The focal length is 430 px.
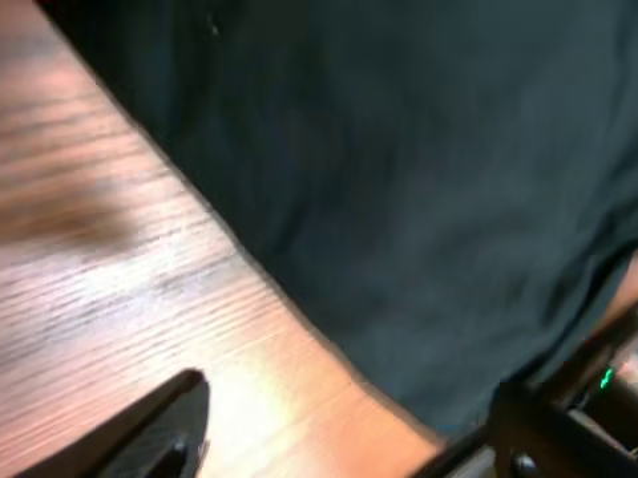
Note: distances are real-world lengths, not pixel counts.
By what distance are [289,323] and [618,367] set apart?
41.3 cm

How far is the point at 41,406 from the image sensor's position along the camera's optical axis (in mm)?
119

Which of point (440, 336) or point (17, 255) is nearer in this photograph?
point (17, 255)

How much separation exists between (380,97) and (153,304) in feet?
0.274

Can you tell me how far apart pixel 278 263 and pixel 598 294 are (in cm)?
27.4

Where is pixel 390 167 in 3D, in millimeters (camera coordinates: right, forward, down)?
(23, 136, -22)

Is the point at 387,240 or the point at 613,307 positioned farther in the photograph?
the point at 613,307

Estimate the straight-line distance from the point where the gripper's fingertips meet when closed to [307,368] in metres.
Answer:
0.084

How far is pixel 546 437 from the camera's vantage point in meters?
0.066

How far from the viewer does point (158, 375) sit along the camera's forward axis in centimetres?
13.5

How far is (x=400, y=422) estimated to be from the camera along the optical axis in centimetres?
26.7

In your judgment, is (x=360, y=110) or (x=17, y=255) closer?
(x=17, y=255)

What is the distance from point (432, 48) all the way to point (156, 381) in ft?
0.419

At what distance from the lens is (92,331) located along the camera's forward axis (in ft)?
0.374

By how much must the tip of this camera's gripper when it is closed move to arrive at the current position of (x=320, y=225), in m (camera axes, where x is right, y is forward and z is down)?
(-0.006, 0.040, -0.038)

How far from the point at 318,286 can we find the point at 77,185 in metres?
0.081

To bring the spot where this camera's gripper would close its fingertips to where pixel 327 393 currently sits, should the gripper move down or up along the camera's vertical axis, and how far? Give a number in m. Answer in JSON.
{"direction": "down", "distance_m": 0.036}

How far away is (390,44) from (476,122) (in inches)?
1.97

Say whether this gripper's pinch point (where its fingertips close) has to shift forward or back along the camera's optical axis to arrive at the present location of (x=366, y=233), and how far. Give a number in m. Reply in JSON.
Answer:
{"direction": "forward", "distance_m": 0.052}

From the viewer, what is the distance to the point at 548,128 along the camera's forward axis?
0.168 m

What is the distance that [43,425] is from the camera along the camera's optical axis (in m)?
0.123

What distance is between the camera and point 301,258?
13.8 cm

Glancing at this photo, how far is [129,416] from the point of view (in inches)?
2.81

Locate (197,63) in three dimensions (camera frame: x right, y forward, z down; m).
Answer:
(-0.025, 0.091, -0.036)

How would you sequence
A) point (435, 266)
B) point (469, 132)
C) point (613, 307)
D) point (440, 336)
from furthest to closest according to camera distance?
point (613, 307) > point (440, 336) > point (435, 266) > point (469, 132)

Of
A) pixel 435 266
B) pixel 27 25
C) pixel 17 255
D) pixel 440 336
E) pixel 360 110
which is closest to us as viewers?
pixel 27 25

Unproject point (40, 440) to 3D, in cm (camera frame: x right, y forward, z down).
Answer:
(-7.7, 12.6, 5.6)
